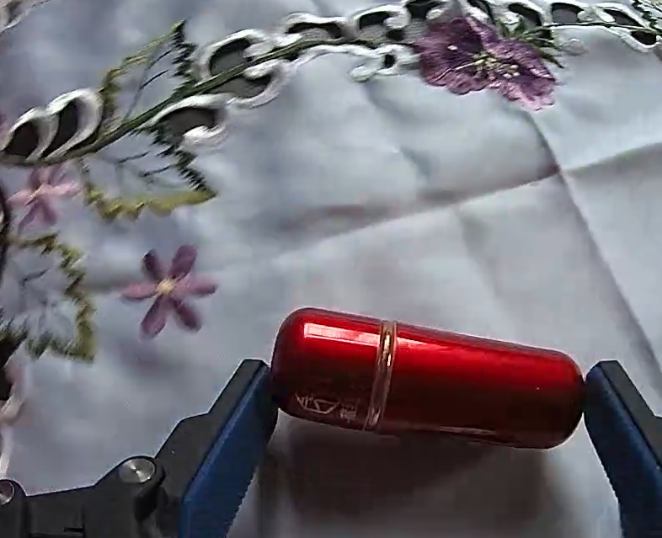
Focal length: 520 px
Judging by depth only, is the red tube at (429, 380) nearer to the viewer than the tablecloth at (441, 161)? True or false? true
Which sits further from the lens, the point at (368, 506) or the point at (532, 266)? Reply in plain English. Farther: the point at (532, 266)
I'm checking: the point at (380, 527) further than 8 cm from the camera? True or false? true
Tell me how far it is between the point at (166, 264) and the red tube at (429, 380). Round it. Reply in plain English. Best guess: 9 cm.
